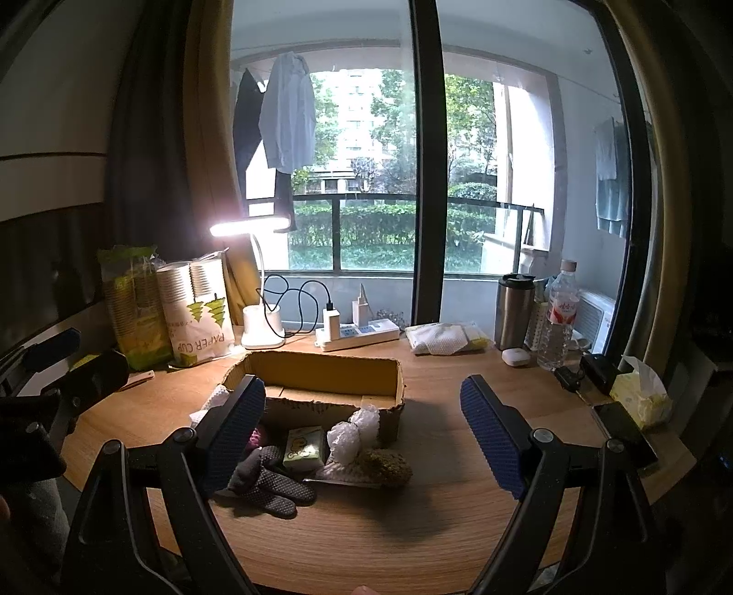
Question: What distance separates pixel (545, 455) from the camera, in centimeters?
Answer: 6.0 cm

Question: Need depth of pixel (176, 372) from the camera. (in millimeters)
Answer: 481 mm

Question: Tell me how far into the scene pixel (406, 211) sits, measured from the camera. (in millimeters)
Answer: 776 mm

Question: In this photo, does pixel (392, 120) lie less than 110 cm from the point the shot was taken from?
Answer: Yep

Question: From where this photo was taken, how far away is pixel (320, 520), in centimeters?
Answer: 23.6 cm

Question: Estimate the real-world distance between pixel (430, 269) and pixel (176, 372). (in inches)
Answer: 26.0 in

